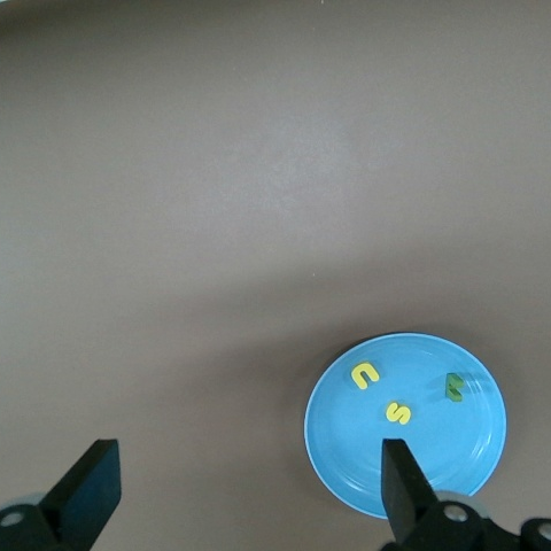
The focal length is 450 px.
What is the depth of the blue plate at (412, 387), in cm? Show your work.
Real size ≈ 19.6 cm
Opposite edges: (306, 446), (500, 395)
Size in pixels = √((500 - 306)² + (446 - 395)²) = 201 px
Depth = focal length · real size / size in pixels = 450 · 19.6 / 201 = 43.9 cm
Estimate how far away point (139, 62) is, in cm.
42.7
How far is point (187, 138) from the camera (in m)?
0.434
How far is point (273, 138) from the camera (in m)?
0.429
